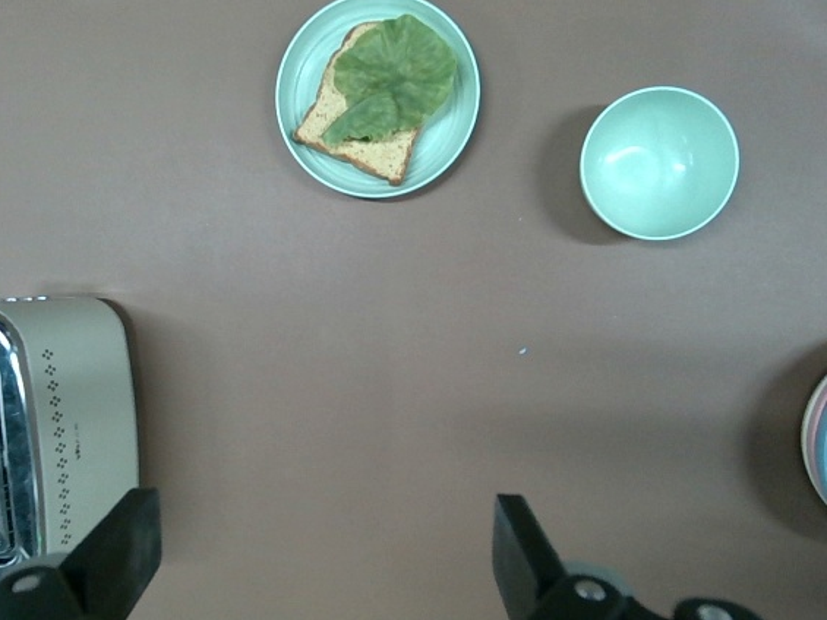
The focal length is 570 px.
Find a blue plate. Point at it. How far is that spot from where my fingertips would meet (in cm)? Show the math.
Where the fingertips would meet: pixel (327, 524), depth ≈ 16.4 cm
Blue plate: pixel (448, 129), depth ≈ 55.2 cm
Ahead = object depth − fingertip depth = 55.2 − 16.4 = 38.8 cm
Right of the fingertips ≈ 9.4 cm
Down from the fingertips ≈ -23.9 cm
Distance = √(ahead² + right² + down²) = √(38.8² + 9.4² + (-23.9)²) = 46.5 cm
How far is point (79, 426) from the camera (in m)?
0.50
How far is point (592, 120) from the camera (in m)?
0.55
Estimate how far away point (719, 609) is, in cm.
9.5
